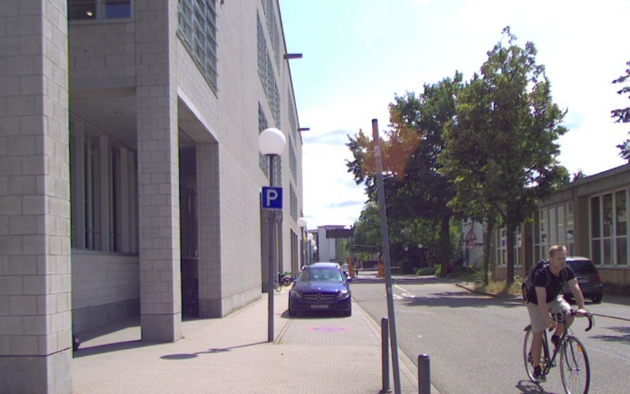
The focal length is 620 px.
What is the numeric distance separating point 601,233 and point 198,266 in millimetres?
20137

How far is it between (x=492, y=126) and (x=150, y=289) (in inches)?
905

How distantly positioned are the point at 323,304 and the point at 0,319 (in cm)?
1176

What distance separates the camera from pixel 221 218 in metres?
17.5

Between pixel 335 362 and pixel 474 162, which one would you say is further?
pixel 474 162

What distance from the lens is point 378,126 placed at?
6592 mm

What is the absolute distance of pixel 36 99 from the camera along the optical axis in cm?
640

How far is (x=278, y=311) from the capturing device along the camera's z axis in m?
19.2

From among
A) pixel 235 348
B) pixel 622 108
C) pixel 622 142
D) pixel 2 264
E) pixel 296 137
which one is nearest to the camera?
pixel 2 264

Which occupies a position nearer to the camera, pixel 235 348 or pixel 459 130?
pixel 235 348

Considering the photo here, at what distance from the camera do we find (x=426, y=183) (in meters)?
55.0

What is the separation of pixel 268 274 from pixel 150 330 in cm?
2179

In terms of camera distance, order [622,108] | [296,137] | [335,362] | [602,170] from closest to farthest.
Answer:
[335,362] → [622,108] → [602,170] → [296,137]

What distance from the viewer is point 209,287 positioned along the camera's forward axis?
1707 cm

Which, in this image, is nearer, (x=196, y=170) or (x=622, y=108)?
(x=622, y=108)

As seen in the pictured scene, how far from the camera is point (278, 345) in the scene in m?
11.0

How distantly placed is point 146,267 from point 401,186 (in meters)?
59.4

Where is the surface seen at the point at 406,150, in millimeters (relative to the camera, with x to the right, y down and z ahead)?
(8348, -4078, 59564)

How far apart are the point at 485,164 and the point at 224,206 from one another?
17463 millimetres

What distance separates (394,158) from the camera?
58011 millimetres

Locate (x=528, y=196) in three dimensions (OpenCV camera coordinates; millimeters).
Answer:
(9571, 23, 28929)

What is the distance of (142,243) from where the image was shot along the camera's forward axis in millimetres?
11630

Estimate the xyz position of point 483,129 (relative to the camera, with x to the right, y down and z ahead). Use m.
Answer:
(7.31, -2.77, 28.27)
